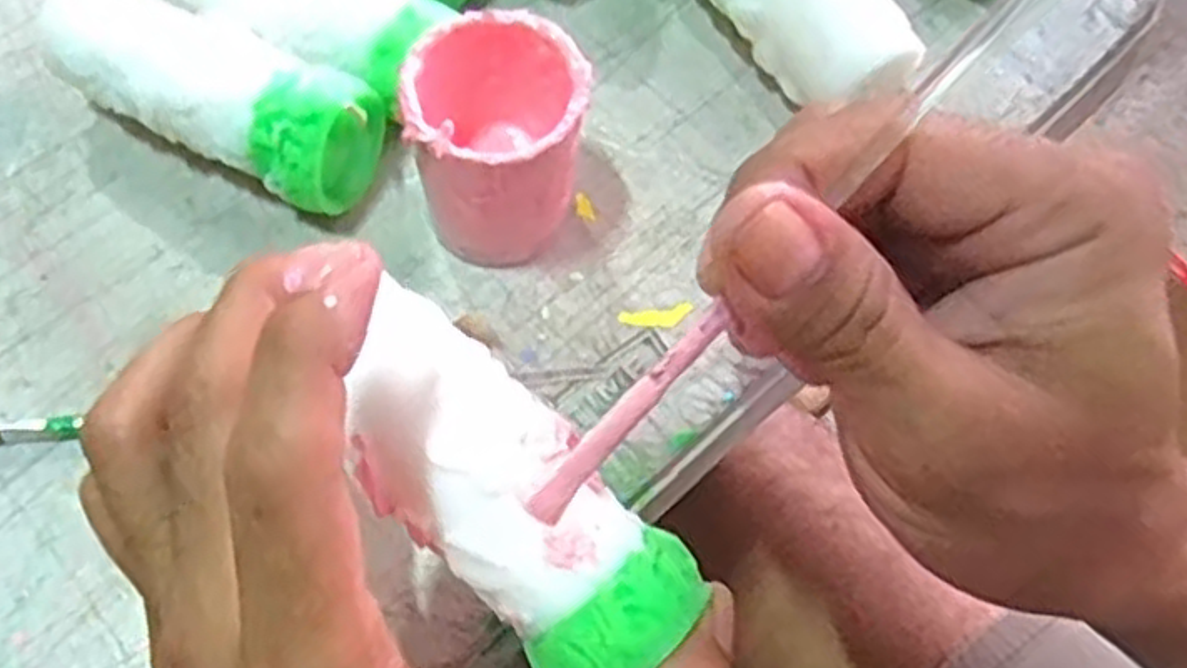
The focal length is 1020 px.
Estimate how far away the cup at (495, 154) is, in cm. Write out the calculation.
Endpoints: (493, 10), (493, 267)
Actual size: about 7.5 cm
Size in pixels = 267 - 10 = 257 px
Depth = focal length * actual size / size in pixels = 1020 * 7.5 / 257 = 29.8 cm
